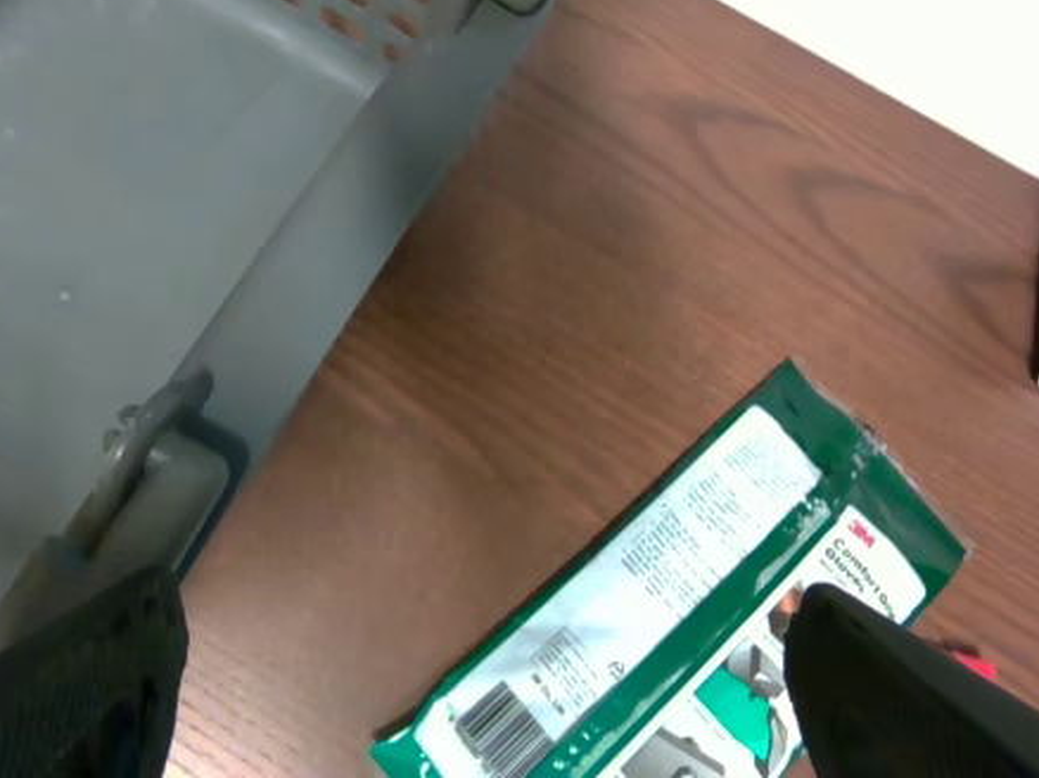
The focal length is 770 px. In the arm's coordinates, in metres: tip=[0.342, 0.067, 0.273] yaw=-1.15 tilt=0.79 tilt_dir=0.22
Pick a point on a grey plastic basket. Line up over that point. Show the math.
Grey plastic basket: pixel (86, 145)
Where the gripper would land: (352, 607)
Offset right in the image: about -0.146 m
Offset up in the image: about 0.215 m
Image right, in the arm's axes = (cos(yaw), sin(yaw)) = (cos(-1.15), sin(-1.15)) = (0.408, -0.913)
Image up, in the arm's axes = (-sin(yaw), cos(yaw)) = (0.913, 0.408)
Move = offset right * image right + offset up * image up = -0.146 * (0.408, -0.913) + 0.215 * (0.913, 0.408) = (0.137, 0.221) m
New position = tip + move = (0.342, 0.067) + (0.137, 0.221) = (0.479, 0.288) m
Distance to move = sqrt(0.137^2 + 0.221^2) = 0.260 m
Already lined up (within 0.02 m)? 0.260 >= 0.02, so no
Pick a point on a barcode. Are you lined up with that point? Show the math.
Barcode: pixel (499, 729)
Where the gripper would land: (352, 607)
Offset right in the image: about 0.068 m
Offset up in the image: about -0.052 m
Image right, in the arm's axes = (cos(yaw), sin(yaw)) = (cos(-1.15), sin(-1.15)) = (0.408, -0.913)
Image up, in the arm's axes = (-sin(yaw), cos(yaw)) = (0.913, 0.408)
Move = offset right * image right + offset up * image up = 0.068 * (0.408, -0.913) + (-0.052) * (0.913, 0.408) = (-0.020, -0.083) m
New position = tip + move = (0.342, 0.067) + (-0.020, -0.083) = (0.322, -0.016) m
Distance to move = sqrt((-0.020)^2 + (-0.083)^2) = 0.085 m
Lined up (within 0.02 m)? 0.085 >= 0.02, so no
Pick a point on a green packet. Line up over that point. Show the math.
Green packet: pixel (629, 660)
Where the gripper would land: (352, 607)
Offset right in the image: about 0.129 m
Offset up in the image: about -0.023 m
Image right, in the arm's axes = (cos(yaw), sin(yaw)) = (cos(-1.15), sin(-1.15)) = (0.408, -0.913)
Image up, in the arm's axes = (-sin(yaw), cos(yaw)) = (0.913, 0.408)
Move = offset right * image right + offset up * image up = 0.129 * (0.408, -0.913) + (-0.023) * (0.913, 0.408) = (0.032, -0.127) m
New position = tip + move = (0.342, 0.067) + (0.032, -0.127) = (0.374, -0.060) m
Distance to move = sqrt(0.032^2 + (-0.127)^2) = 0.131 m
Already lined up (within 0.02 m)? 0.131 >= 0.02, so no
